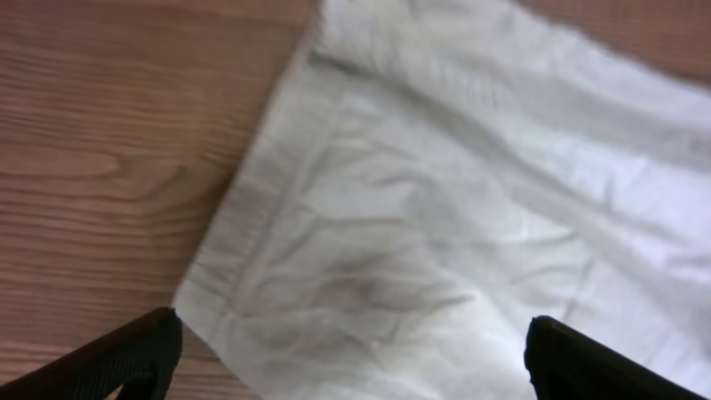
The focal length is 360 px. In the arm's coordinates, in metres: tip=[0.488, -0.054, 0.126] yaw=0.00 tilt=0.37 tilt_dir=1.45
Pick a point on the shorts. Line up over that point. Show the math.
Shorts: pixel (444, 211)
Spot straight below the gripper: (346, 235)
Error right in the image ~ 0.062 m
Error up in the image ~ 0.015 m
Image right, in the arm's axes = (cos(yaw), sin(yaw)) = (cos(0.00), sin(0.00)) = (1.000, 0.000)
Image up, in the arm's axes = (-sin(yaw), cos(yaw)) = (0.000, 1.000)
Move = error right * image right + error up * image up = 0.062 * (1.000, 0.000) + 0.015 * (0.000, 1.000) = (0.062, 0.015) m
New position = tip + move = (0.488, -0.054) + (0.062, 0.015) = (0.550, -0.039) m
Distance to move = sqrt(0.062**2 + 0.015**2) = 0.064 m
Lined up already (within 0.02 m)? 0.064 >= 0.02, so no
